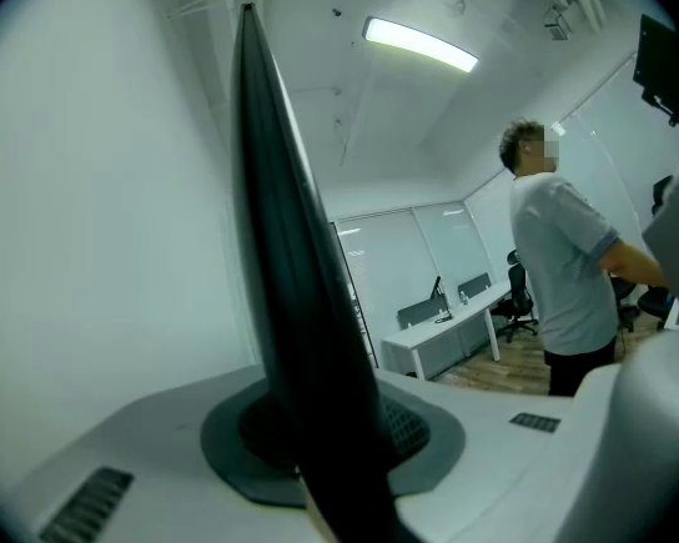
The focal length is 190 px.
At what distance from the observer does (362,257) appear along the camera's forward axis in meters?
2.259

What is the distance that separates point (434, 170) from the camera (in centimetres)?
284.9

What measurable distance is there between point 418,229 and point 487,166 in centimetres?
152.0

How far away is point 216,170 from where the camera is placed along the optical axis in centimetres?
136.6

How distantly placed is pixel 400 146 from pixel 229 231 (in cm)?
300.4

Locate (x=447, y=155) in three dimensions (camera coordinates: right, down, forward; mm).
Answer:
(1880, -2002, 2720)

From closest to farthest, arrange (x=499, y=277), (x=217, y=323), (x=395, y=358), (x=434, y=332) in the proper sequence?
(x=217, y=323)
(x=434, y=332)
(x=395, y=358)
(x=499, y=277)

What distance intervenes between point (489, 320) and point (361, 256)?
5.547 ft

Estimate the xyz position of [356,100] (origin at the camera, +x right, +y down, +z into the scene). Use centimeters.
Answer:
(21.9, -204.0, 178.6)

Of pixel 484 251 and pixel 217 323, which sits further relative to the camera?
pixel 484 251

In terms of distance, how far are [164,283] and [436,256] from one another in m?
2.762

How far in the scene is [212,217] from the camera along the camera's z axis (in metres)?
1.158

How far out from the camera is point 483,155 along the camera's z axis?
2.188 meters

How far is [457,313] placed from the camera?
1.910 m

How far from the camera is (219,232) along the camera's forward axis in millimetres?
1229

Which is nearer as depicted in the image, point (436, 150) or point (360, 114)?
point (360, 114)

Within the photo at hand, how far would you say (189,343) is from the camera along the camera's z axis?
57.3 centimetres

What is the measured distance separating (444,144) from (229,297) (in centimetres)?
380.9

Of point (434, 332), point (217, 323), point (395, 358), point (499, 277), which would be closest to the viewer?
point (217, 323)

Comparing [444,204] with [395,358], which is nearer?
[395,358]

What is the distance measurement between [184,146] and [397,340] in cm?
230.6

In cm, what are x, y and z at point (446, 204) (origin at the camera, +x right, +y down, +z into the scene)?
(171.6, -107.8, 271.8)

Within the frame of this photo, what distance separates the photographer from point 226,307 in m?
1.063
